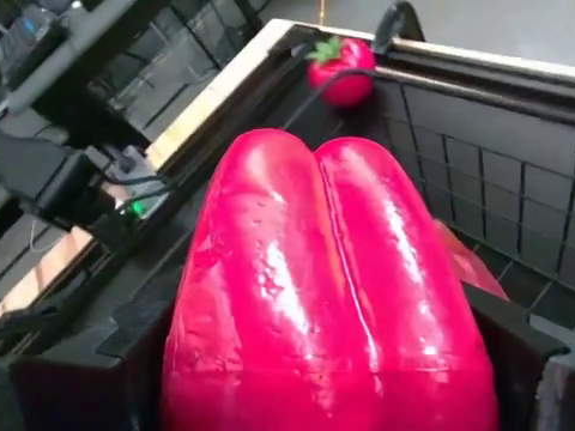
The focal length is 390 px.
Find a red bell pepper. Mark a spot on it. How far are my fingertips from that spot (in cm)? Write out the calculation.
Where the fingertips would meet: at (316, 283), depth: about 10.9 cm
Red bell pepper: at (326, 340), depth: about 6.1 cm
Ahead = object depth - fingertip depth = 6.1 - 10.9 = -4.8 cm
Right of the fingertips: about -0.3 cm
Down from the fingertips: about 0.1 cm
Total distance = sqrt(ahead^2 + right^2 + down^2) = sqrt((-4.8)^2 + (-0.3)^2 + 0.1^2) = 4.8 cm
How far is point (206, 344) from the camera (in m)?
0.064
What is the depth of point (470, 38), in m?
1.620
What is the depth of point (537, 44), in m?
1.426
